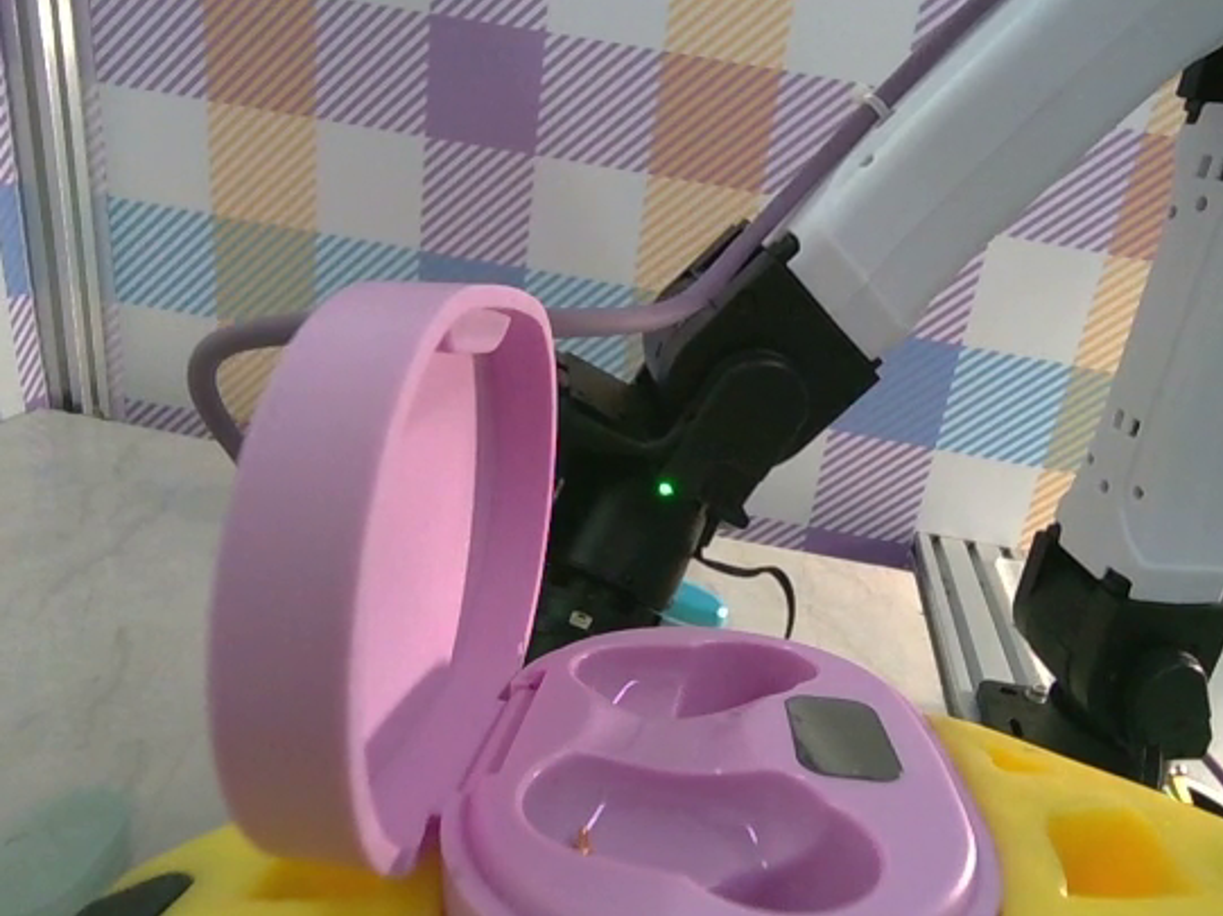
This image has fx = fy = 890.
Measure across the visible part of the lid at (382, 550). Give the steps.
Actual size ~ 3.8 cm
Edges: (329, 858), (428, 285)
Apparent size = sqrt((428 - 329)**2 + (858 - 285)**2) = 581 px
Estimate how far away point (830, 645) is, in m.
0.573
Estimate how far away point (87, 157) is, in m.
0.705
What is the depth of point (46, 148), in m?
0.682
